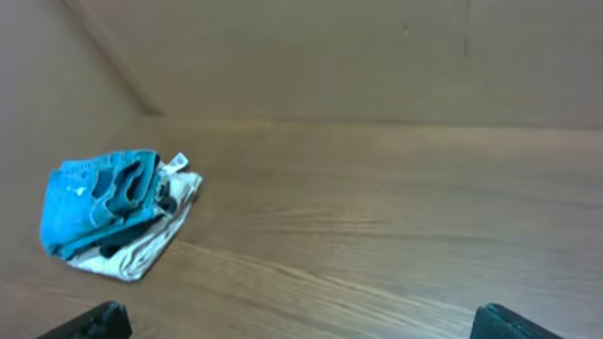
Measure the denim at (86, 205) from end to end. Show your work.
Physical span: about 23.9 cm
Edges: (43, 214), (155, 193)
Span in the image = sqrt((155 - 43)^2 + (214 - 193)^2) = 114 px
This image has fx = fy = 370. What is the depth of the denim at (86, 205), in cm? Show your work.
Depth = focal length * physical span / span in the image = 370 * 23.9 / 114 = 77.6 cm
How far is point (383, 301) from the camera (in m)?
0.538
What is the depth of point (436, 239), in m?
0.578
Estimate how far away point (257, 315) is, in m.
0.585
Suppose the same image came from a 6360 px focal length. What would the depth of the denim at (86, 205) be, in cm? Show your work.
Depth = focal length * physical span / span in the image = 6360 * 23.9 / 114 = 1333.4 cm
